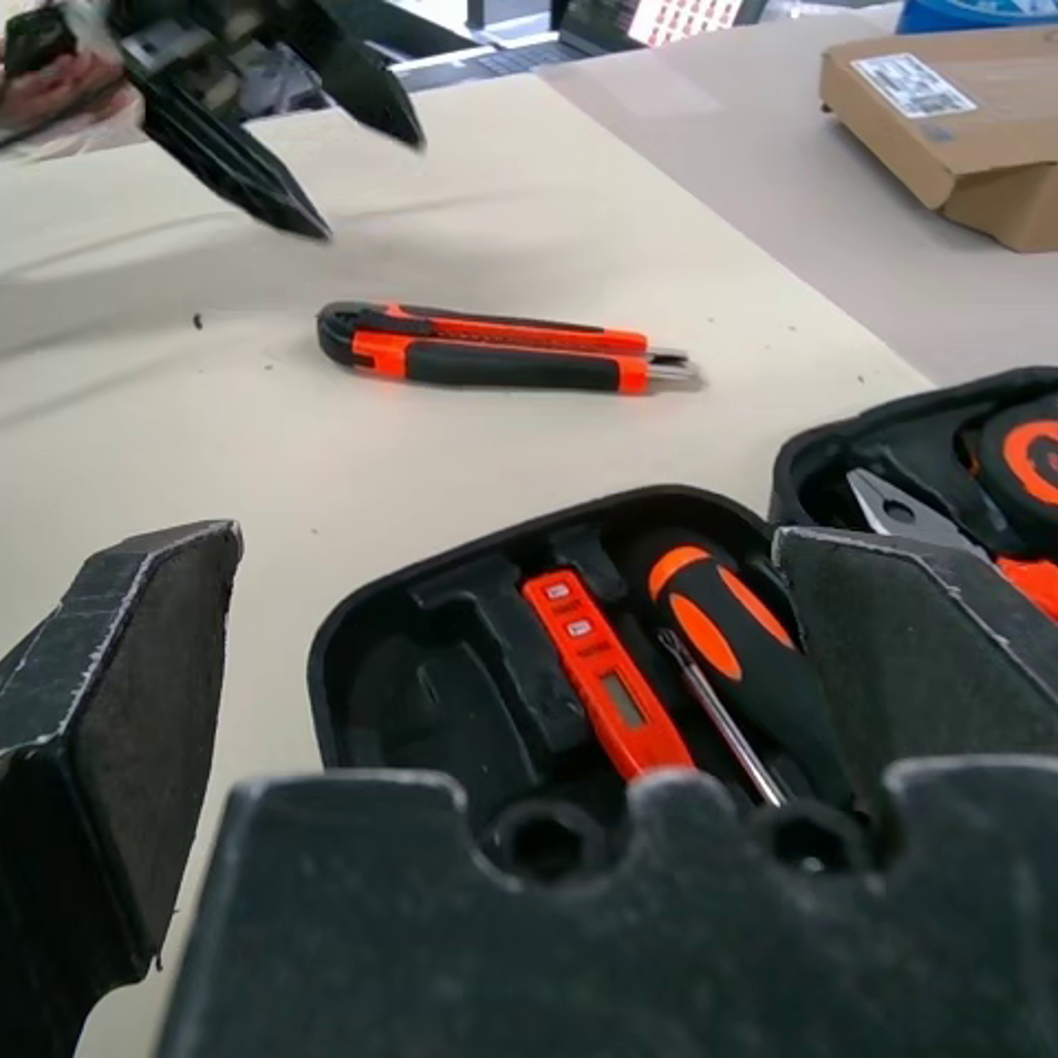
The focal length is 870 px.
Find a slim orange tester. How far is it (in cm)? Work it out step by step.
Location: (607, 673)
Opposite edges: (577, 691), (633, 659)
Apparent size = √((633 - 577)² + (691 - 659)²) = 64 px
Physical size ≈ 1.8 cm
Distance from the camera = focal length · physical size / apparent size = 870 · 1.8 / 64 = 24.5 cm
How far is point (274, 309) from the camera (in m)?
0.404
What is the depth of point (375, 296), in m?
0.403
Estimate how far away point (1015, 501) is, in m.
0.263
